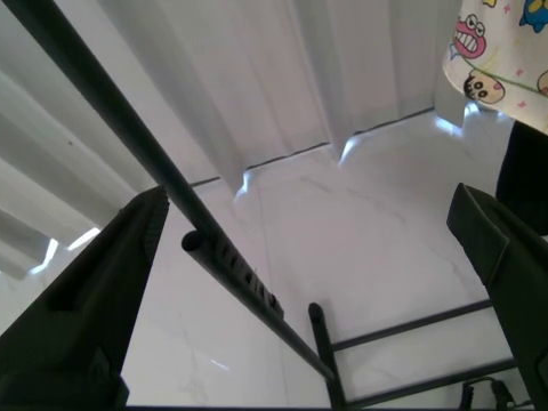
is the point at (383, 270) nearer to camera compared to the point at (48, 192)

yes

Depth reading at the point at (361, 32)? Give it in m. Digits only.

1.057

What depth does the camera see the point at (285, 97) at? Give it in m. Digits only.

1.204

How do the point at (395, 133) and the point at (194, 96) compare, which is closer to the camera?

point at (194, 96)

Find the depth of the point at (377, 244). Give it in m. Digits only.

1.126

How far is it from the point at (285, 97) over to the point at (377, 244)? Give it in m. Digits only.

0.550

